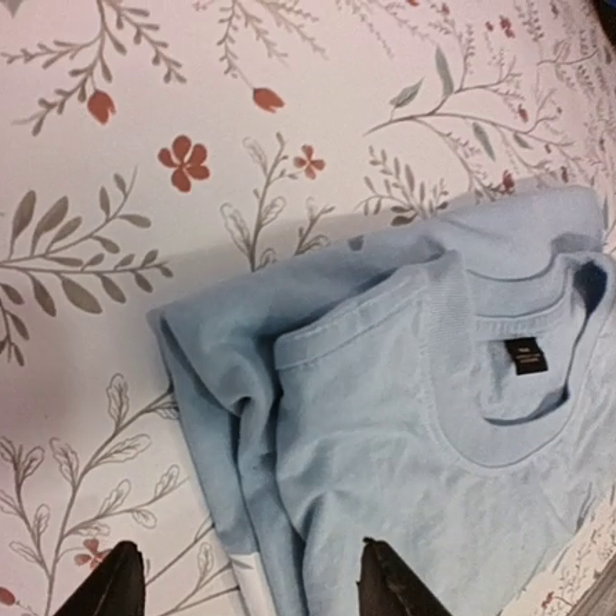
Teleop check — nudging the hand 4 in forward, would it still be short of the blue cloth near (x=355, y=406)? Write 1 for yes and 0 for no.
0
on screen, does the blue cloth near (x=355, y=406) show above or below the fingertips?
above
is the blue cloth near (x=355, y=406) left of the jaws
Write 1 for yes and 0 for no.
0
